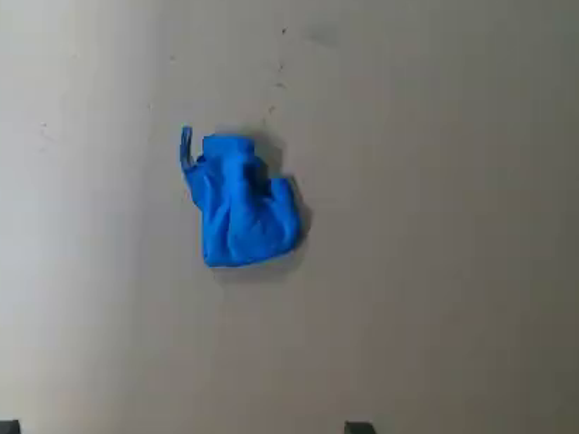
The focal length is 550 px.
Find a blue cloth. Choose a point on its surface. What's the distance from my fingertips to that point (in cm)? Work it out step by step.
Where the fingertips would meet: at (187, 427), depth ~ 15.6 cm
Blue cloth: at (250, 217), depth ~ 57.0 cm
Forward = object depth - fingertip depth = 57.0 - 15.6 = 41.4 cm
Right of the fingertips ~ 4.4 cm
Down from the fingertips ~ -7.5 cm
Distance = sqrt(forward**2 + right**2 + down**2) = sqrt(41.4**2 + 4.4**2 + (-7.5)**2) = 42.3 cm
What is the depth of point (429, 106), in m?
0.589
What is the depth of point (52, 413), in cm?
64.3
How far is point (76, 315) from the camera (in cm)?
62.5
